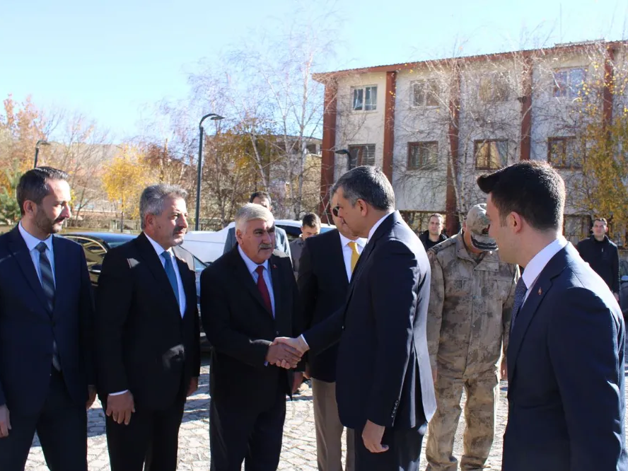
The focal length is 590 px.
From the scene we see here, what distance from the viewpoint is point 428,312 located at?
13.1 feet

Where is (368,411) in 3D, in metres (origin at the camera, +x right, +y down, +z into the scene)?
(0.24, 0.78, 2.62)

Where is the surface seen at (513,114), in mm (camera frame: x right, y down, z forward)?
(8362, -5047, 24560)

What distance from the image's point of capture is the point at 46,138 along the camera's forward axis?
44.9 meters

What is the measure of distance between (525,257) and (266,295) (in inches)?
75.4

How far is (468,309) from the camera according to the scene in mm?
3996

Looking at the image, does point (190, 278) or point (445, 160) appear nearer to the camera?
point (190, 278)

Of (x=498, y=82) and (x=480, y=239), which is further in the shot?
(x=498, y=82)

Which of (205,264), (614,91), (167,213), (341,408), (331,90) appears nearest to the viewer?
(341,408)

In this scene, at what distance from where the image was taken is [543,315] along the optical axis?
191cm

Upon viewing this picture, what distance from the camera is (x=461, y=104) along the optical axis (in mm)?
25108

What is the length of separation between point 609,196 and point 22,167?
121 ft

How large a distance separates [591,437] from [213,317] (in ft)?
7.51

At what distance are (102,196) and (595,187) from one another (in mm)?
40325

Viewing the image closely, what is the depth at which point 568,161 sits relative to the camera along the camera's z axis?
23.0 meters

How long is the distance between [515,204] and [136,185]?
123 ft

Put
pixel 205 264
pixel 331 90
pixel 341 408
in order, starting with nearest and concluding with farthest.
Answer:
pixel 341 408 → pixel 205 264 → pixel 331 90

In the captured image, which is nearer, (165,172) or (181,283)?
(181,283)

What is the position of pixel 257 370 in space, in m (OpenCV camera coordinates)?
(-0.33, 0.80, 3.50)

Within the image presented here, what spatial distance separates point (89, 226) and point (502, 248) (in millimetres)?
43686

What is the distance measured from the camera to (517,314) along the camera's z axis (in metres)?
2.16

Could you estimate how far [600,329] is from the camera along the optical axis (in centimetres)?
177

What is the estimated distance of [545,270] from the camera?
1985 millimetres
